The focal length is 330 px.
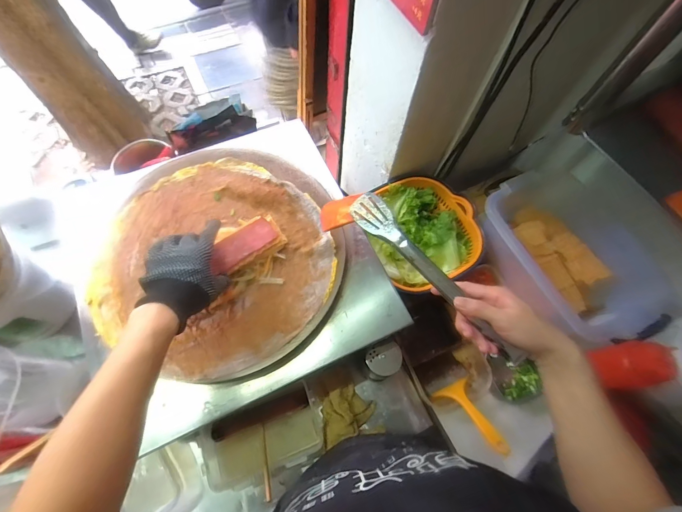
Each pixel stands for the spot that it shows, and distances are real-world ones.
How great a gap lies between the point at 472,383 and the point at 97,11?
2782 millimetres

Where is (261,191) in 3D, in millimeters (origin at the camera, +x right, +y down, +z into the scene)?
(-132, -107, 556)

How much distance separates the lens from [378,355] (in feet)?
1.86

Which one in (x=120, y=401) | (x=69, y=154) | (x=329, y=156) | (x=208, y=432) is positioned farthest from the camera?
(x=69, y=154)

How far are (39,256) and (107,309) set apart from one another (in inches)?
17.34

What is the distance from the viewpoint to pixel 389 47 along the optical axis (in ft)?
1.77

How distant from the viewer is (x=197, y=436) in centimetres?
57.8

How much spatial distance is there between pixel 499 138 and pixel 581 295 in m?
0.36

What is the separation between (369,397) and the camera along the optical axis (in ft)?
2.11

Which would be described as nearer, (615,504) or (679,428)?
(615,504)

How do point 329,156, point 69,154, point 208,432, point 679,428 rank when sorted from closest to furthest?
point 208,432 → point 679,428 → point 329,156 → point 69,154

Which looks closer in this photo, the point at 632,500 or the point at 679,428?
the point at 632,500

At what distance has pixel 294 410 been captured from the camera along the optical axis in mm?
606

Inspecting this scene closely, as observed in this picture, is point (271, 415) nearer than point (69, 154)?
Yes

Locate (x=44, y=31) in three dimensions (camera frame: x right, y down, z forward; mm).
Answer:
(-1296, -980, 1458)

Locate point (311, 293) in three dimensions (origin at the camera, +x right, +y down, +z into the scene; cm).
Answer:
(-4.4, 5.7, 50.2)

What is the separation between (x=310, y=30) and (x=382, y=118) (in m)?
0.29

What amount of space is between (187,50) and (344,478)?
2.85m

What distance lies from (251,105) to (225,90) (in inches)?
7.71

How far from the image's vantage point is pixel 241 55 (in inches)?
96.86

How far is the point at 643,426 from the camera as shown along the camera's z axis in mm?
694

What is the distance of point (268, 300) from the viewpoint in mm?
494

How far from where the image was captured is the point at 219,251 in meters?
0.48
